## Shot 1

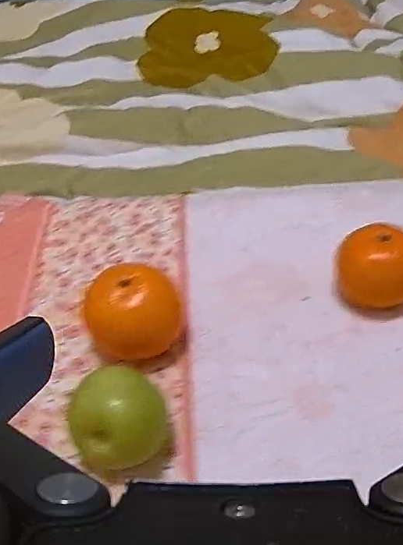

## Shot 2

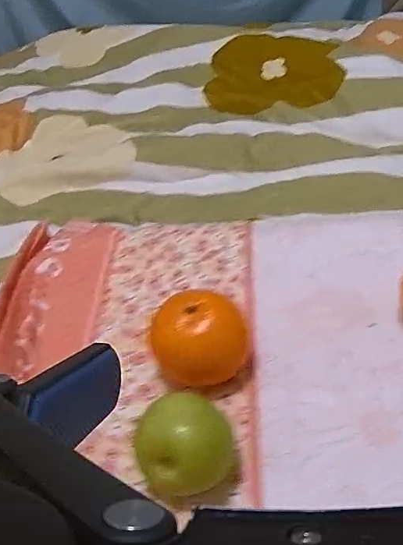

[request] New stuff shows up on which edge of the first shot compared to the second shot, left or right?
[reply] right
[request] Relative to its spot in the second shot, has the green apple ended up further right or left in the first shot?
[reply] left
